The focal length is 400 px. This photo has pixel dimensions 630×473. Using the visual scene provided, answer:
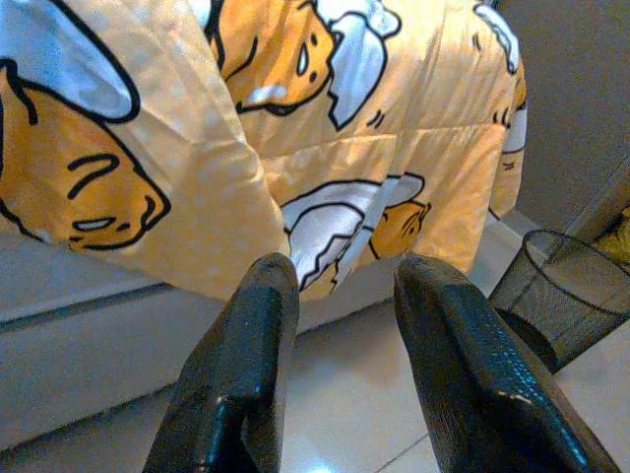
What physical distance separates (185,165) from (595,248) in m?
0.908

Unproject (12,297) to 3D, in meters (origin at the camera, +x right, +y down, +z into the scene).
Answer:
(-0.275, 0.058, 0.360)

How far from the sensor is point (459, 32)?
1.712 ft

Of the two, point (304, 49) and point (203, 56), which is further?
point (304, 49)

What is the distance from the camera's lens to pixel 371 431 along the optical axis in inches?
26.95

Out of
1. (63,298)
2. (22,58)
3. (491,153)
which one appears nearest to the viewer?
(22,58)

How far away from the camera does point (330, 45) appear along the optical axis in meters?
0.393

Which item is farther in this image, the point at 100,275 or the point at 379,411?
the point at 379,411

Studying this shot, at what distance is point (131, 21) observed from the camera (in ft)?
0.844

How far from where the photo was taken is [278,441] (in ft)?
0.227

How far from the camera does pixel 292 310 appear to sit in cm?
8.9

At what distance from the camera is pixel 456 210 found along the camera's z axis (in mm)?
657

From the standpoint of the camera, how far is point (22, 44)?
24.5cm

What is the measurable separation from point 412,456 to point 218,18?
69.4 cm

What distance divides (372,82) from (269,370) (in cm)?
42.8

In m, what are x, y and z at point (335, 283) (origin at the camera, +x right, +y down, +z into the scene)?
(0.026, 0.071, 0.566)

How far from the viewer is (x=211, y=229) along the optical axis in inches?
14.01

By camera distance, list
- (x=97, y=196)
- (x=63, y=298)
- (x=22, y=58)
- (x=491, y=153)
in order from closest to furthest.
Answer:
(x=22, y=58) → (x=97, y=196) → (x=63, y=298) → (x=491, y=153)

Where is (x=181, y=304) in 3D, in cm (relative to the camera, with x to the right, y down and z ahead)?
(-16.3, 8.6, 48.2)

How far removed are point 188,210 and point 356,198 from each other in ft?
0.741

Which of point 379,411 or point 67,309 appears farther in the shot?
point 379,411

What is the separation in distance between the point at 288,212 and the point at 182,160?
0.616ft

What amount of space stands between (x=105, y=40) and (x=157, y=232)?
0.149 meters
